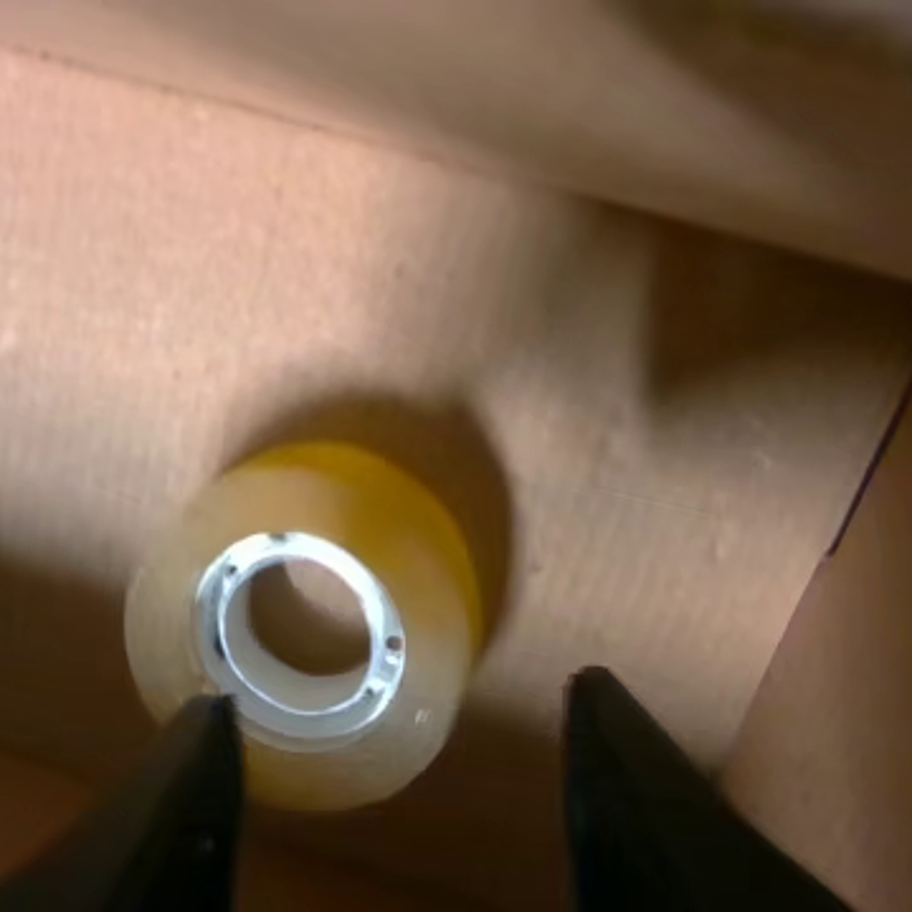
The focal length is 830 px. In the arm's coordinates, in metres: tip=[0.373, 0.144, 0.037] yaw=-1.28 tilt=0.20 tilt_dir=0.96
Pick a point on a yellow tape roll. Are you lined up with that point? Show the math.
Yellow tape roll: at (320, 505)
Spot straight below the gripper: (405, 623)
Error right in the image ≈ -0.014 m
Error up in the image ≈ 0.018 m
Image right, in the arm's axes = (cos(yaw), sin(yaw)) = (cos(-1.28), sin(-1.28)) = (0.287, -0.958)
Image up, in the arm's axes = (-sin(yaw), cos(yaw)) = (0.958, 0.287)
Move = error right × image right + error up × image up = -0.014 × (0.287, -0.958) + 0.018 × (0.958, 0.287) = (0.013, 0.019) m
New position = tip + move = (0.373, 0.144) + (0.013, 0.019) = (0.386, 0.163) m
Distance to move = √(0.013² + 0.019²) = 0.023 m
Lined up (within 0.02 m)? 0.023 ≥ 0.02, so no
